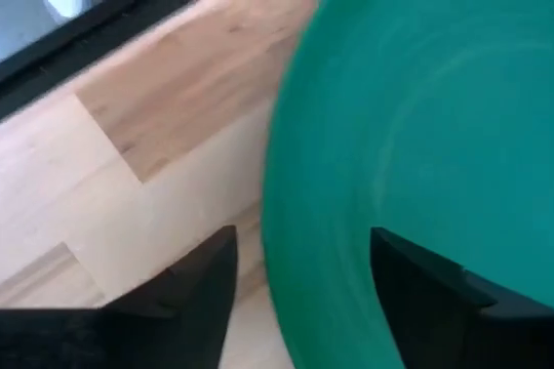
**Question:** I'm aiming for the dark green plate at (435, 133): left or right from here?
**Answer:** right

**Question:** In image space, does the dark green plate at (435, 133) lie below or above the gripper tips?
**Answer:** above

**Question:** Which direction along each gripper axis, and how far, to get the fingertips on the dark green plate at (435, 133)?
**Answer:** 5.8 cm to the right / 2.8 cm up / 4.4 cm forward

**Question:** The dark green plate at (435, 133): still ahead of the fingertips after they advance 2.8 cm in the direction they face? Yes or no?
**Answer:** yes

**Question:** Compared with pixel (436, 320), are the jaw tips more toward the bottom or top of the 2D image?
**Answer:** top

